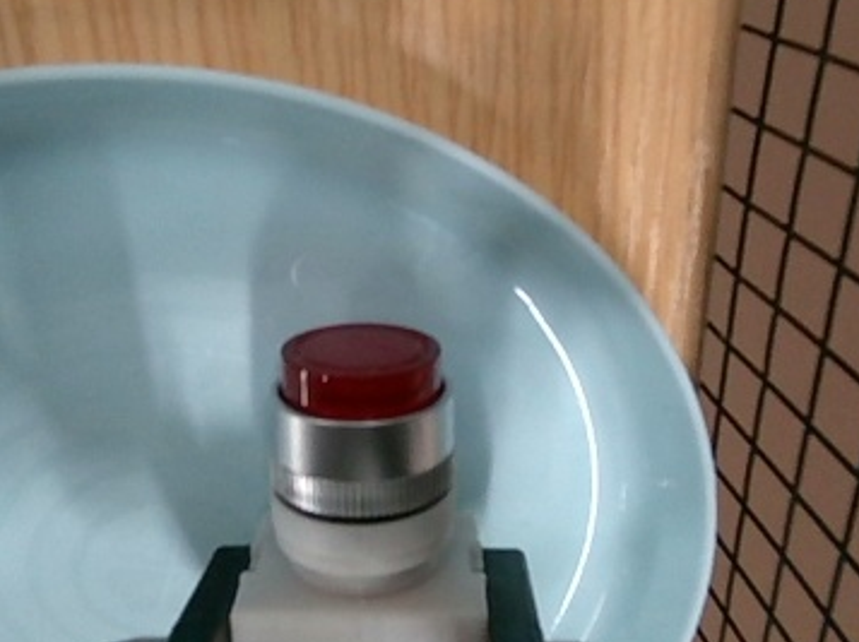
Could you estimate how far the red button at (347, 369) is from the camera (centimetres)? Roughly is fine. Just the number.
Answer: 13
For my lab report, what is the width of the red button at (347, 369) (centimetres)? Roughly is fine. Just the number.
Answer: 2
